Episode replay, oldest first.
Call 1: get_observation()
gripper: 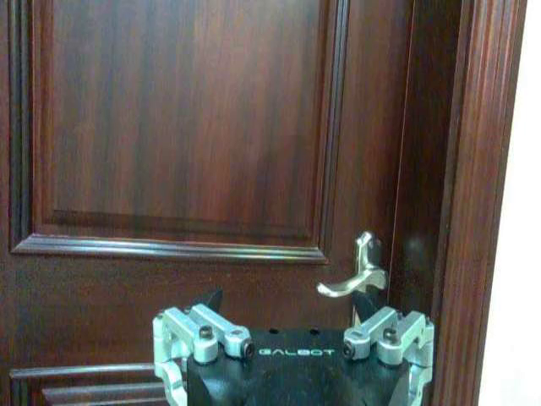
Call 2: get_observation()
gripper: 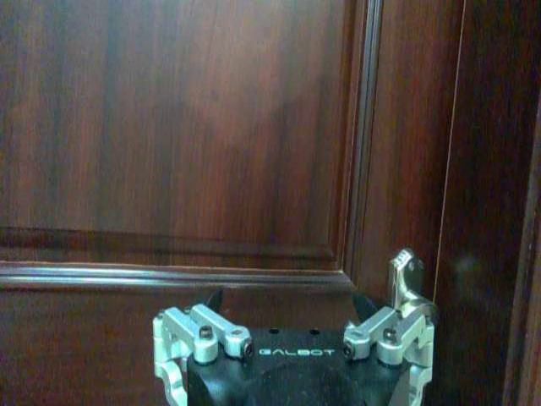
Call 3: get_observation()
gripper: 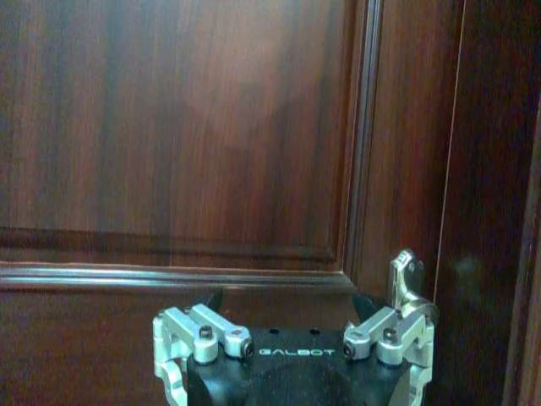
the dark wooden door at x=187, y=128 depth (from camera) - 29.5 centimeters
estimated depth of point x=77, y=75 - 26.9 centimeters
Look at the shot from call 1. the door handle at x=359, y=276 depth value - 42.3 centimeters
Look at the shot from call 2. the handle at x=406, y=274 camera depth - 35.2 centimeters
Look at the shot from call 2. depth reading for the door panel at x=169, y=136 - 29.2 centimeters
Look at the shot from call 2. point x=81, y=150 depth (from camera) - 27.5 centimeters
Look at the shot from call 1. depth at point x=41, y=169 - 35.9 centimeters
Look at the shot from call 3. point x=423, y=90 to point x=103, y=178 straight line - 38.6 centimeters
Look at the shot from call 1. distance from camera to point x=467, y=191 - 36.4 centimeters
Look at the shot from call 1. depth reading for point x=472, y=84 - 35.8 centimeters
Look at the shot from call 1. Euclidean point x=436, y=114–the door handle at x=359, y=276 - 21.1 centimeters
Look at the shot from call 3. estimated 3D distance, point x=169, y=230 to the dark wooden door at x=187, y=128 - 8.6 centimeters
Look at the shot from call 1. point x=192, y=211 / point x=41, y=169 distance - 19.8 centimeters
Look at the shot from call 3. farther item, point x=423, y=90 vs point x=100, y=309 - point x=423, y=90
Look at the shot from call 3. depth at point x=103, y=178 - 28.1 centimeters
